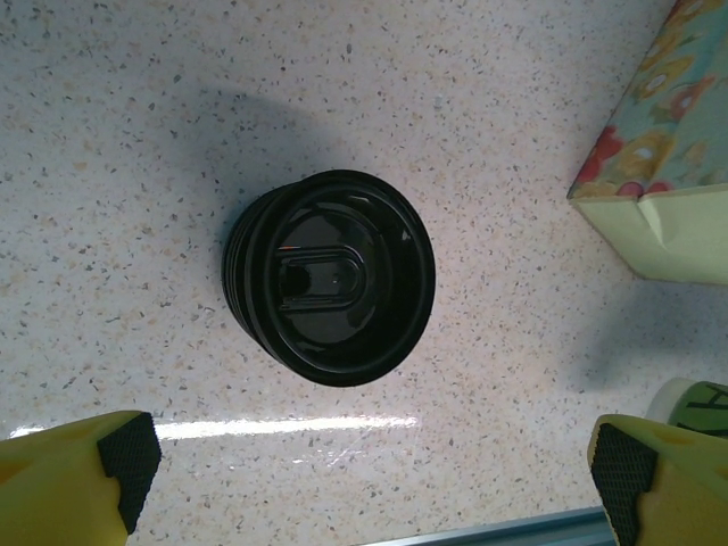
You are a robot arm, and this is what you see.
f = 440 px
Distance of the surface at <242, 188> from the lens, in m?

Approximately 0.232 m.

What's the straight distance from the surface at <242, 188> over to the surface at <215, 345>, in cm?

About 8.4 cm.

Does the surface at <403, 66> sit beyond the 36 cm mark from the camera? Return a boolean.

False

